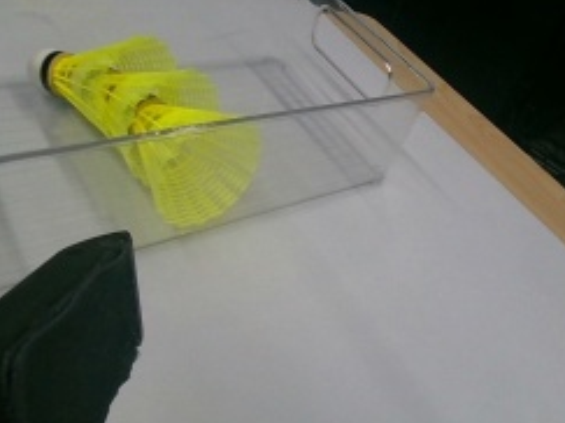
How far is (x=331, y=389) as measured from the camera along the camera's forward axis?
0.765 ft

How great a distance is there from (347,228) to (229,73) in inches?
6.50

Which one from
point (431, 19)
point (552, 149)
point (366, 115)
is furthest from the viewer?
point (552, 149)

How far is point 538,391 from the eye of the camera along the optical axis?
0.260 m

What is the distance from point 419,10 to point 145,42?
1.298 metres

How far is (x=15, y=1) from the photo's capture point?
0.963 ft

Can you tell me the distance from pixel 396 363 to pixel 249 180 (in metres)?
0.120

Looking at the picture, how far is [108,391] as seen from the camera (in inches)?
3.07

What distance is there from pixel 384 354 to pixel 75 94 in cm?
21.9

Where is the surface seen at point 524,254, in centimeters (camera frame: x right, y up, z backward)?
(16.5, -2.9, -33.3)

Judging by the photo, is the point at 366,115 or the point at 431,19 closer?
the point at 366,115

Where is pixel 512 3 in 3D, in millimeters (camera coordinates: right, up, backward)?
(600, 543, -1276)

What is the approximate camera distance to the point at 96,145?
194 millimetres

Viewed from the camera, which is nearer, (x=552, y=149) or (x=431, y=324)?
(x=431, y=324)

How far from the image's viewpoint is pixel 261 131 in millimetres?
237

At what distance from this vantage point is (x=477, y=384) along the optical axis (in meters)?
0.253

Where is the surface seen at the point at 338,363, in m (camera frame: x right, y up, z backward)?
(0.027, -0.074, -0.243)

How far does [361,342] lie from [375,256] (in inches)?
2.41

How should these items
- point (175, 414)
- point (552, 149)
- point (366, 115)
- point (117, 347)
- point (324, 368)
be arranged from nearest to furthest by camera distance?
point (117, 347) → point (175, 414) → point (324, 368) → point (366, 115) → point (552, 149)

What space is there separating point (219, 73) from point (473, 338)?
26.1 cm

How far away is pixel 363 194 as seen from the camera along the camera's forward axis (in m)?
0.334

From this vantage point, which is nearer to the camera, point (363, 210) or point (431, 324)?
point (431, 324)

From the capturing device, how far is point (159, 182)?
0.755 ft
